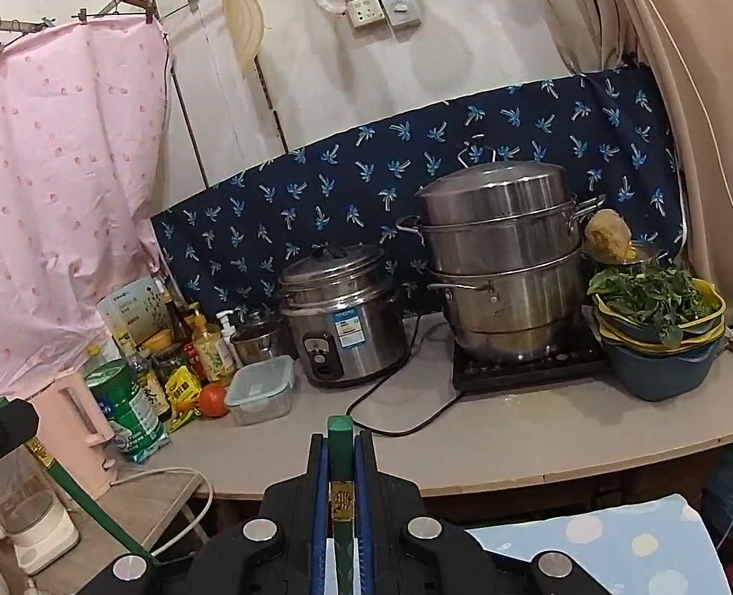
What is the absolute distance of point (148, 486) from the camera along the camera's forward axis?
0.637 metres

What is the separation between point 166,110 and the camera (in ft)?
3.781

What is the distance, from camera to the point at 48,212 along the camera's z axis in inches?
32.70

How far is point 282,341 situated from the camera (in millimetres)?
1072

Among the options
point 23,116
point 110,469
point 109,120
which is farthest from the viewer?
point 109,120

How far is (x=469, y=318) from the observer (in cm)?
71.1

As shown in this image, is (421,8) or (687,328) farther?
(421,8)

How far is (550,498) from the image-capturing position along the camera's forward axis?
0.598 metres

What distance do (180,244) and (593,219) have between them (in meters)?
1.110

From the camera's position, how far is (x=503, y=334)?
0.682m

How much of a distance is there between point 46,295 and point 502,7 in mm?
1368

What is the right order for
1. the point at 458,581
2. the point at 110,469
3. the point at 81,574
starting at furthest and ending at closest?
1. the point at 110,469
2. the point at 81,574
3. the point at 458,581

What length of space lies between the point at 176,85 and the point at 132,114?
19.0 centimetres

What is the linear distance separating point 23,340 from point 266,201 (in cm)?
70.6

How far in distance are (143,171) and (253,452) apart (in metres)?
0.896

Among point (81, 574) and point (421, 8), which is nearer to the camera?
point (81, 574)

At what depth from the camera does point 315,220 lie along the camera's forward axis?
1076mm

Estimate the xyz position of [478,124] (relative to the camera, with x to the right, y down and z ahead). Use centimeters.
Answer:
(26.5, -41.0, 90.8)

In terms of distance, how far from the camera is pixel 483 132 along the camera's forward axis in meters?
0.912

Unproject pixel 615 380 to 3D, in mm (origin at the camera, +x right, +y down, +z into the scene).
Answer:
(437, 133, 631)

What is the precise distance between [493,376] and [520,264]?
20.0 centimetres

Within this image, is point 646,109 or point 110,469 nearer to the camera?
point 110,469

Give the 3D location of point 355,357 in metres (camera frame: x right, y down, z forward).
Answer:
(-0.022, 0.120, 0.845)
